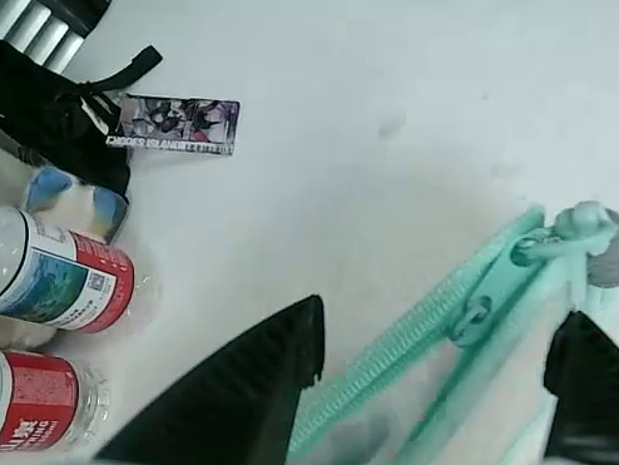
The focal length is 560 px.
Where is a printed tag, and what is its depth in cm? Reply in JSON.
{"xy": [177, 123], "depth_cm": 48.6}
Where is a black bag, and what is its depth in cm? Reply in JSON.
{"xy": [34, 108], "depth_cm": 43.6}
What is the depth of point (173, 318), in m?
0.44
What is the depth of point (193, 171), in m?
0.48
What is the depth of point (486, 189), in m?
0.39
